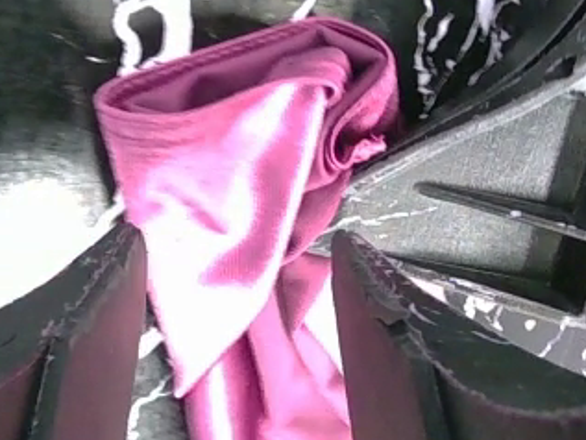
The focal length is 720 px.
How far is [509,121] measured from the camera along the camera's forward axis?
188 millimetres

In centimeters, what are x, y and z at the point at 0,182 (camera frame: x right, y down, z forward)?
(-7.0, -0.9, 16.8)

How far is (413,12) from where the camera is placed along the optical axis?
0.208 metres

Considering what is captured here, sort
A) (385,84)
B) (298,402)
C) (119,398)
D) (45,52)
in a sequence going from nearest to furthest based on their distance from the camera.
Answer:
(119,398) → (45,52) → (385,84) → (298,402)

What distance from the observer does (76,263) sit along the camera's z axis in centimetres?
12.0

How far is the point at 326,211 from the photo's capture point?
184mm

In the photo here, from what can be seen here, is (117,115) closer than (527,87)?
Yes

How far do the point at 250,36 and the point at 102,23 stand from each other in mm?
38

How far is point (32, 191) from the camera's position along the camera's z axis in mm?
172

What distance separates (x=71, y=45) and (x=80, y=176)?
33 millimetres

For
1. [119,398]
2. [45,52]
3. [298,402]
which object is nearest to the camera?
[119,398]

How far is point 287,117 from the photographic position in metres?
0.163

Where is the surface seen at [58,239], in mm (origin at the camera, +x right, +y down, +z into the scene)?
(-60, 5, 181)

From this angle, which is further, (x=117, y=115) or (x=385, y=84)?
(x=385, y=84)

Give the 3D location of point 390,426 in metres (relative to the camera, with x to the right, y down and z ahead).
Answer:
(0.012, 0.025, 0.093)

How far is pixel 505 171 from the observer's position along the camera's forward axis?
19.3cm

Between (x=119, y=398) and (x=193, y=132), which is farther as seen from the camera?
(x=193, y=132)

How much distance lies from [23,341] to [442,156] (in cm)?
12.9

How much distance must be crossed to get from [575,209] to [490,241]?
0.024m

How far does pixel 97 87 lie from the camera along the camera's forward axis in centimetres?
17.0

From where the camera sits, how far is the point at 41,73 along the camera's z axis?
162 millimetres

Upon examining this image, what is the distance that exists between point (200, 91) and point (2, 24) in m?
0.048

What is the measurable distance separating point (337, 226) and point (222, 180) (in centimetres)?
3.9
